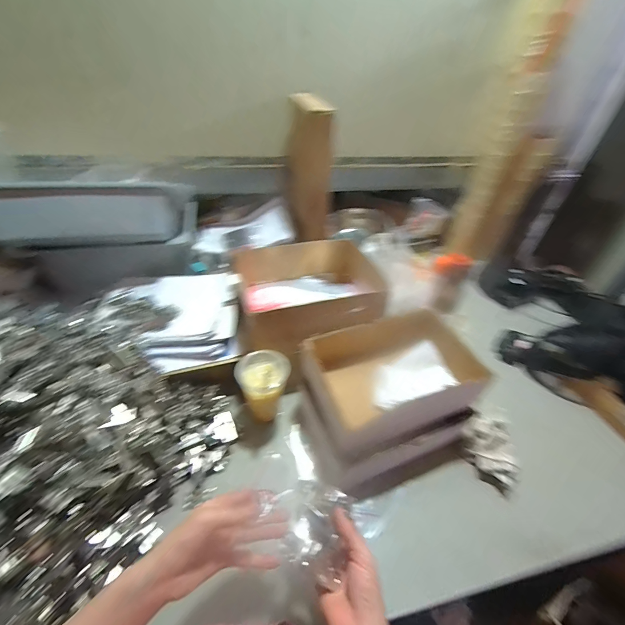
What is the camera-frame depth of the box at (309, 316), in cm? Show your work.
Opposite edges: (239, 296), (387, 296)
Actual size across the view ≈ 35.0 cm
Size in the image = 387 - 239 = 148 px
Focal length ≈ 320 px
Depth = focal length · actual size / size in the image = 320 · 35.0 / 148 = 75.7 cm
